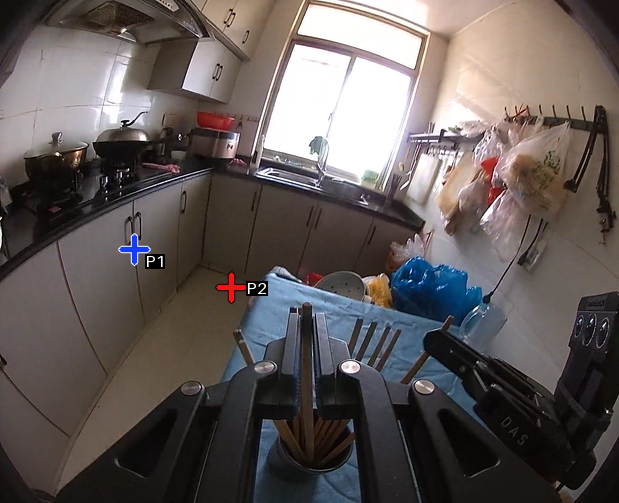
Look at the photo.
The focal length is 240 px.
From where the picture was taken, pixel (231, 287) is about 162.6 cm away.
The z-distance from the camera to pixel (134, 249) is 81.8 cm.
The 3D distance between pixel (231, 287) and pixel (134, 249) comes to 86.7 cm.
